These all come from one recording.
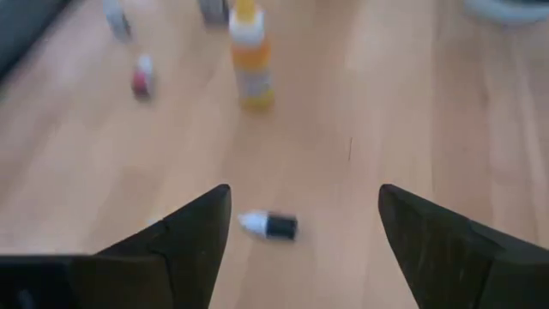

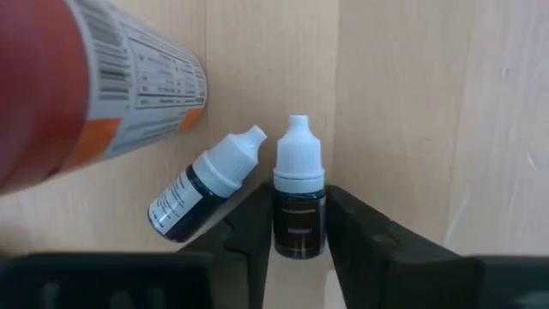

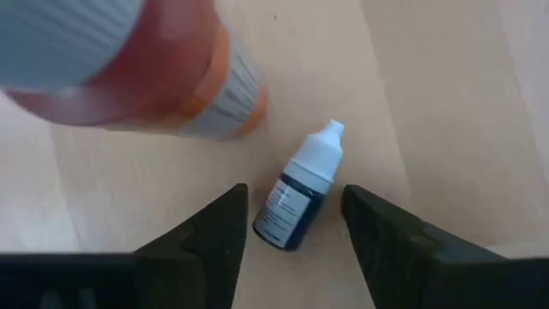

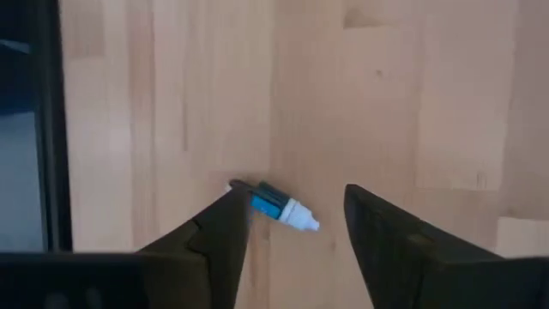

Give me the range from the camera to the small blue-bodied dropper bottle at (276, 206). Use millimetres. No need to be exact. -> 182 mm
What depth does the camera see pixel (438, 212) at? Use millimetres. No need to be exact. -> 172 mm
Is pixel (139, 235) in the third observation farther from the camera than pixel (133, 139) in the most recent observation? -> no
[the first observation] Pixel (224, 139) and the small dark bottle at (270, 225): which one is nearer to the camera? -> the small dark bottle at (270, 225)
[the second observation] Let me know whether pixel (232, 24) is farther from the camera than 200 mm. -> no
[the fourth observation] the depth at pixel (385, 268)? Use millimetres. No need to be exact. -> 80 mm
